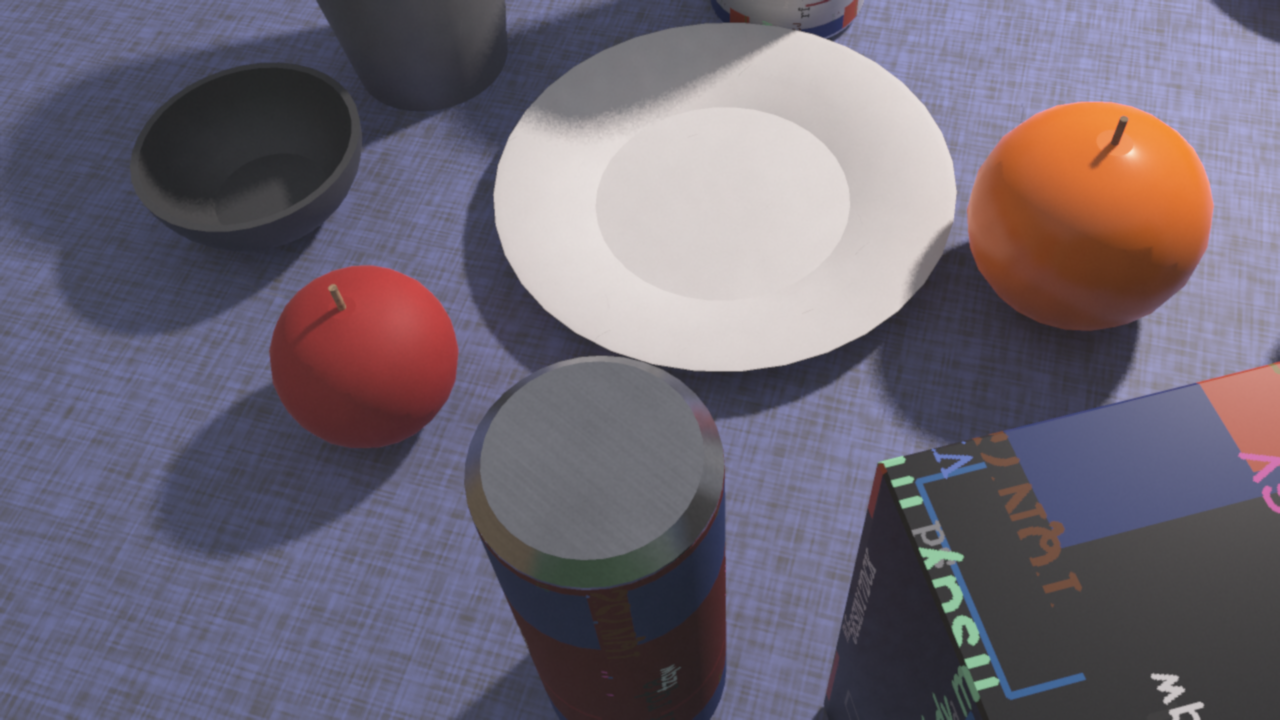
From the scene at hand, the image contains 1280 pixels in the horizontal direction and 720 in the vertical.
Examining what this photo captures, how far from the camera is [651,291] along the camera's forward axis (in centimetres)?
41.3

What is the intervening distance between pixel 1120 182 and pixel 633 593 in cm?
21.3

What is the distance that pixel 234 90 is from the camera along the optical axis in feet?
1.492

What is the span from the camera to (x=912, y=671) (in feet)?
0.729

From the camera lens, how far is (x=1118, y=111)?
36.3 cm

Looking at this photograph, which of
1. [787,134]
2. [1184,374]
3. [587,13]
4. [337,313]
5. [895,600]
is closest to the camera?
[895,600]

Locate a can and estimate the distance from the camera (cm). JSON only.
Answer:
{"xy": [608, 536], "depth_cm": 22.2}

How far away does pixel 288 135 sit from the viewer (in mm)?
464

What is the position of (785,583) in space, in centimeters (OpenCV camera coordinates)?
(4.5, 6.9, 35.6)

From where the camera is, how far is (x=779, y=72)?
0.462 meters

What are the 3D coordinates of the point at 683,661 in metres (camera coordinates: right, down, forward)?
(0.010, 0.071, 0.272)

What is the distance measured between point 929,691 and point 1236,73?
35.4 centimetres

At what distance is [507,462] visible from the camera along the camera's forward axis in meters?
0.232

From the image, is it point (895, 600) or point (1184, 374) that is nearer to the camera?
point (895, 600)

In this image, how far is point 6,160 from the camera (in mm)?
479

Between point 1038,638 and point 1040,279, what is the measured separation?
0.194 metres

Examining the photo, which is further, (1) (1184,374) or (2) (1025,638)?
(1) (1184,374)

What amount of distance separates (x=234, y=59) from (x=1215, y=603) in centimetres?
44.7
